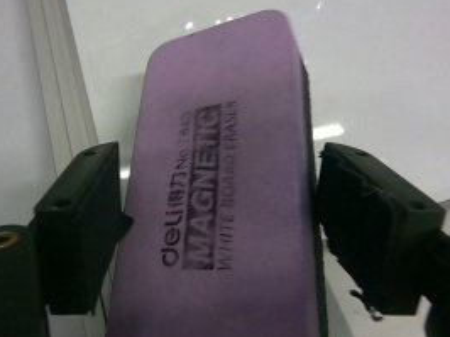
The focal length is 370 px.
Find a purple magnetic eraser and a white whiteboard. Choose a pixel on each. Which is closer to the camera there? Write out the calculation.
Purple magnetic eraser: at (214, 295), depth ≈ 8.2 cm
White whiteboard: at (418, 29), depth ≈ 18.1 cm
Compare the depths: 8.2 < 18.1
Closer to the camera: purple magnetic eraser
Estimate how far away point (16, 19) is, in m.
0.17
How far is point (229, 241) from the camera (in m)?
0.09
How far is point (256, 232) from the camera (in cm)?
8.4
